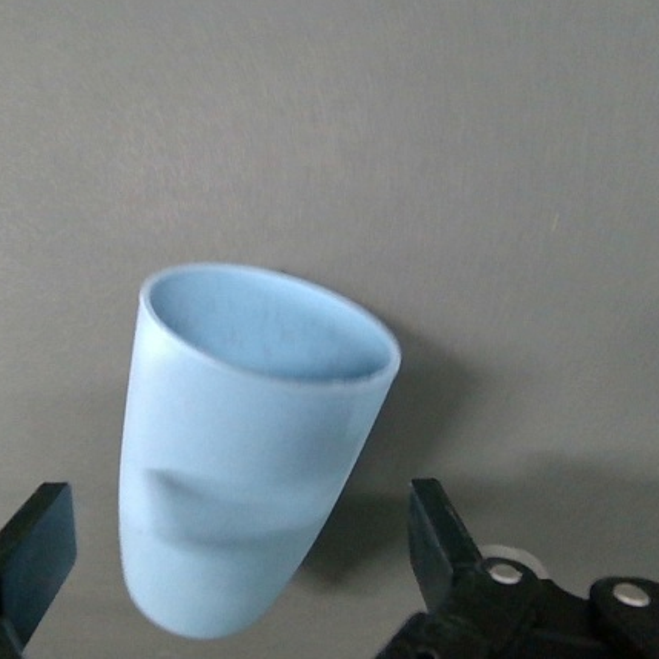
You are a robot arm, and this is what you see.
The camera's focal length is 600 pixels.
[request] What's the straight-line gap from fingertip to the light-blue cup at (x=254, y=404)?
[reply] 3.5 centimeters
